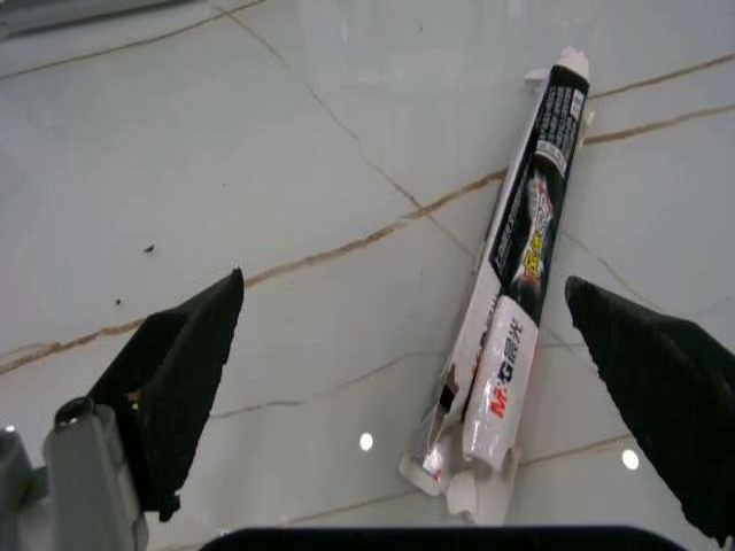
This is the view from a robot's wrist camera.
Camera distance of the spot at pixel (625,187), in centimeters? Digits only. 19.4
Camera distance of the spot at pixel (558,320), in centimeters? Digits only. 16.8
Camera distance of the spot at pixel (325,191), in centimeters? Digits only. 23.5
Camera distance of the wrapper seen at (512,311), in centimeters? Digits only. 14.7
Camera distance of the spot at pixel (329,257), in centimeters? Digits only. 21.0
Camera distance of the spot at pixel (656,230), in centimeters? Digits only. 18.0
